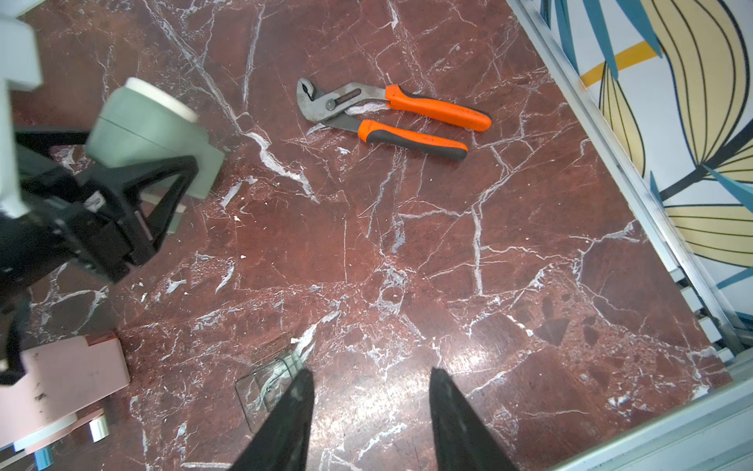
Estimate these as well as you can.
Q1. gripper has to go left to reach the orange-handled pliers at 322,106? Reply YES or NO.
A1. YES.

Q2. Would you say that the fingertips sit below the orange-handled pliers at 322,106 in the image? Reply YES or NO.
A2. YES.

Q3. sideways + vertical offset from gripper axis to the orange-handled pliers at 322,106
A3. It's 5.2 cm to the left and 7.3 cm up.

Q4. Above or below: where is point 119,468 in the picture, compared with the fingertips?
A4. Point 119,468 appears below the fingertips in the picture.

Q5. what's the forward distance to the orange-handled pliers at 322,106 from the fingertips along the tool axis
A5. That'd be 24.2 cm.

